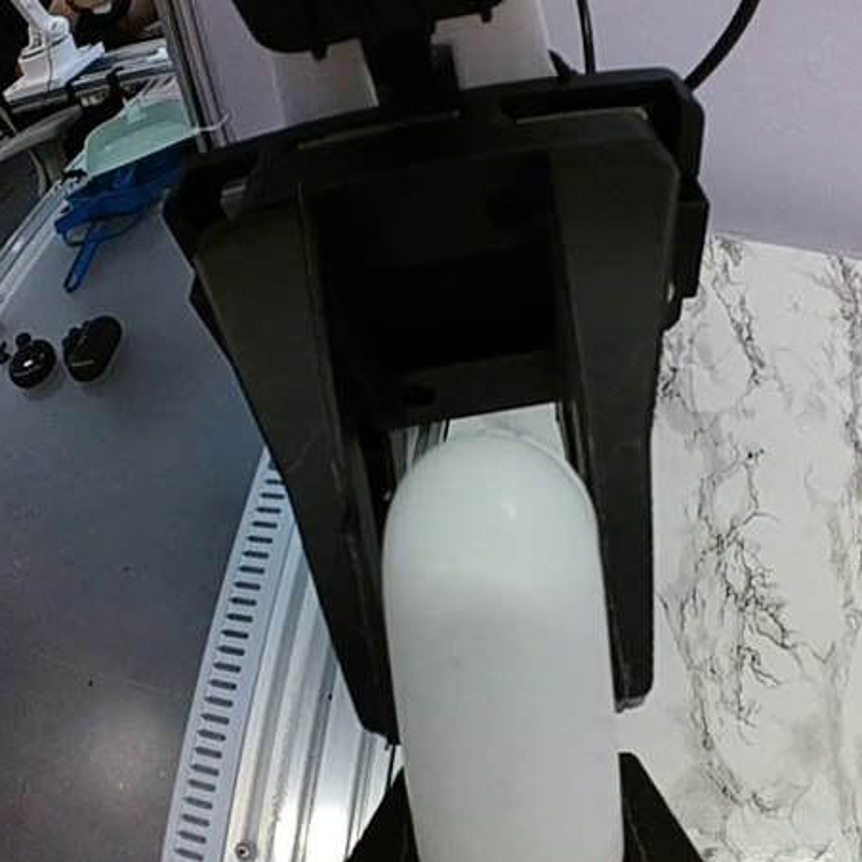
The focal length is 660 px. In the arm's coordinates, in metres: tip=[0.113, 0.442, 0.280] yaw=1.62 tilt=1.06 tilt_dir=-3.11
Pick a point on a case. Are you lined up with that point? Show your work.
Case: pixel (496, 651)
Going straight down, the gripper lands at: (523, 786)
Error right in the picture ≈ -0.005 m
Error up in the picture ≈ 0.010 m
Picture right, in the arm's axes = (cos(yaw), sin(yaw)) = (cos(1.62), sin(1.62)) = (-0.049, 0.999)
Picture up, in the arm's axes = (-sin(yaw), cos(yaw)) = (-0.999, -0.049)
Move = error right · picture right + error up · picture up = -0.005 · (-0.049, 0.999) + 0.010 · (-0.999, -0.049) = (-0.010, -0.005) m
Goal = tip + move = (0.113, 0.442) + (-0.010, -0.005) = (0.103, 0.437) m
Distance to move = √((-0.010)² + (-0.005)²) = 0.011 m
Lined up (within 0.02 m)? 0.011 < 0.02, so yes
